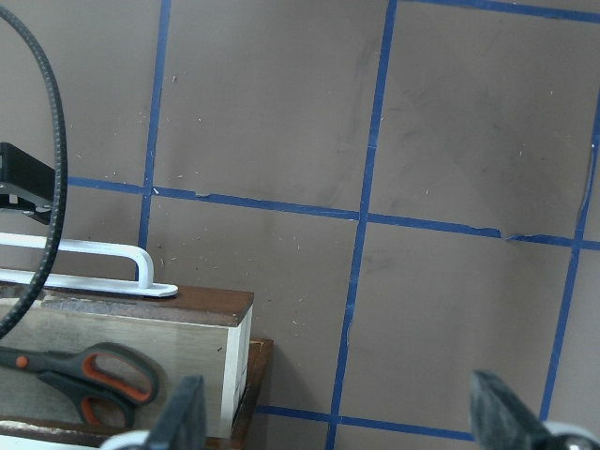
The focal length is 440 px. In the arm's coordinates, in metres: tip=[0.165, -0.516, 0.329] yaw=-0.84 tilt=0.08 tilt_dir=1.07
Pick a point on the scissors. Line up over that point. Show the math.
Scissors: pixel (82, 375)
Spot straight below the gripper: (323, 269)
Error right in the image ≈ -0.180 m
Error up in the image ≈ -0.051 m
Image right, in the arm's axes = (cos(yaw), sin(yaw)) = (cos(-0.84), sin(-0.84)) = (0.667, -0.745)
Image up, in the arm's axes = (-sin(yaw), cos(yaw)) = (0.745, 0.667)
Move = error right × image right + error up × image up = -0.180 × (0.667, -0.745) + (-0.051) × (0.745, 0.667) = (-0.158, 0.100) m
New position = tip + move = (0.165, -0.516) + (-0.158, 0.100) = (0.007, -0.416) m
Distance to move = √((-0.158)² + 0.100²) = 0.187 m
Lined up to begin with (within 0.02 m)? 0.187 ≥ 0.02, so no
